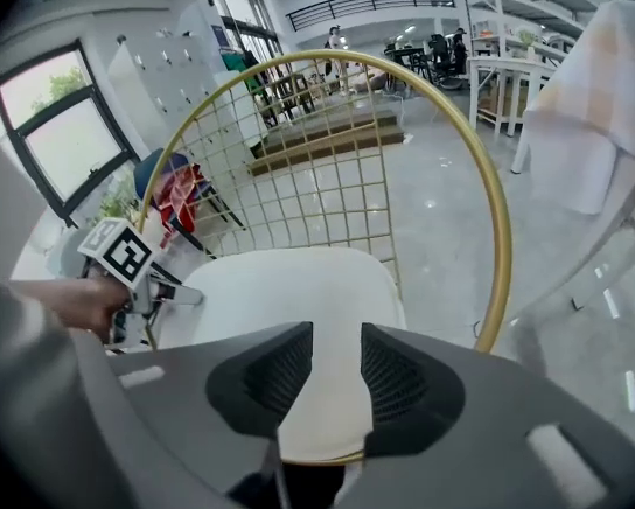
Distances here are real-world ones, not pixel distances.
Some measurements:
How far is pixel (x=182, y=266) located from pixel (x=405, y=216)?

Close to 1.649 m.

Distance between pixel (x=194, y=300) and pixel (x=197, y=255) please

Approximately 1.267 m.

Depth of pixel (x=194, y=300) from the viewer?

That's 0.277 m.

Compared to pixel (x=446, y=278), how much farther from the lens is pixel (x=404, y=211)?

0.274 m, approximately.

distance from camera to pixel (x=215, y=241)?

1.347 m, roughly.

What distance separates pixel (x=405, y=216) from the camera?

0.840 m, roughly.

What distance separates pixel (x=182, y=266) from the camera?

Roughly 1.289 m from the viewpoint.

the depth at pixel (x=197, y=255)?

The camera is 1.301 m from pixel (x=197, y=255).

